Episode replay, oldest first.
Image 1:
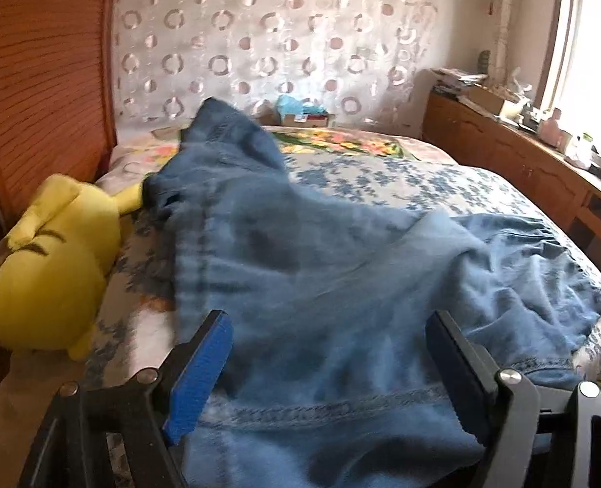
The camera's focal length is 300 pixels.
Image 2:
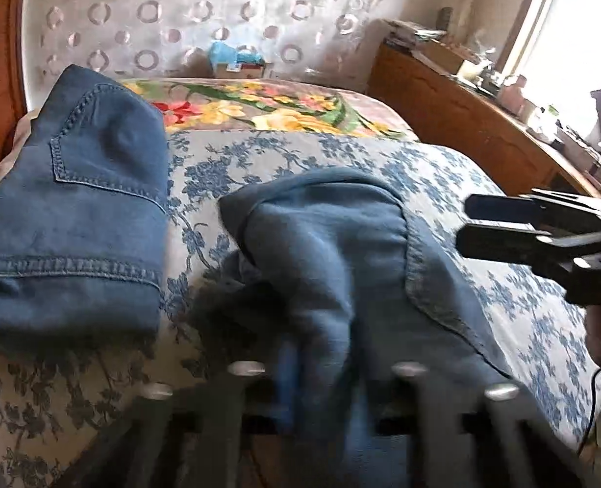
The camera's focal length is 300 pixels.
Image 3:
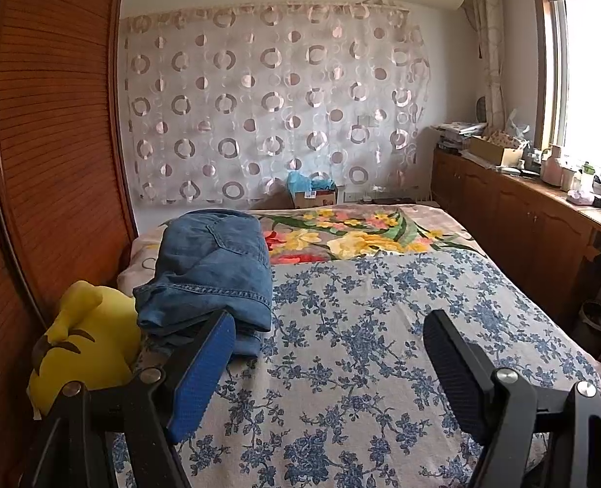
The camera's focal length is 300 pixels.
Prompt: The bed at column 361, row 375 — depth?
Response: 32.8 cm

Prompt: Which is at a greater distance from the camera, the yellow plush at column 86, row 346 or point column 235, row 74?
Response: Point column 235, row 74

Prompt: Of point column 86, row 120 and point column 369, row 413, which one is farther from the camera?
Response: Point column 86, row 120

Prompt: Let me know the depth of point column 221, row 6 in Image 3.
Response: 148.9 cm

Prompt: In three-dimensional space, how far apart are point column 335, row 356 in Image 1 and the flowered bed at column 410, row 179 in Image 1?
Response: 38.4 cm

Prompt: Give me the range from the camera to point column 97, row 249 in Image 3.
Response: 89.7 cm

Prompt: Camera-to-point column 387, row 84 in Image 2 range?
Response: 176.6 cm

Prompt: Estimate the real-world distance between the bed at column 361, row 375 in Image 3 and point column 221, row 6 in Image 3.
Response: 214.6 cm

